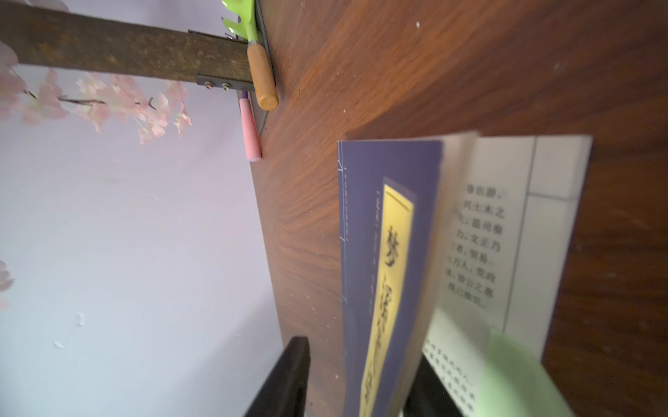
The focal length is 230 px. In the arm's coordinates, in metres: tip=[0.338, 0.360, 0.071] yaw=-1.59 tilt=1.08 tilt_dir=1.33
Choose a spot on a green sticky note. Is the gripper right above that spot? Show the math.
Green sticky note: pixel (506, 372)
Where the gripper would land: (377, 327)
Error right in the picture ≈ 0.036 m
Error up in the picture ≈ -0.003 m
Picture right, in the arm's axes = (cos(yaw), sin(yaw)) = (cos(-1.59), sin(-1.59)) = (-0.019, -1.000)
Picture up, in the arm's axes = (-sin(yaw), cos(yaw)) = (1.000, -0.019)
Move = error right × picture right + error up × picture up = 0.036 × (-0.019, -1.000) + (-0.003) × (1.000, -0.019) = (-0.004, -0.036) m
Goal = tip + move = (0.338, 0.360) + (-0.004, -0.036) = (0.334, 0.324) m
Distance to move = √((-0.004)² + (-0.036)²) = 0.036 m
Lined up (within 0.02 m)? 0.036 ≥ 0.02, so no
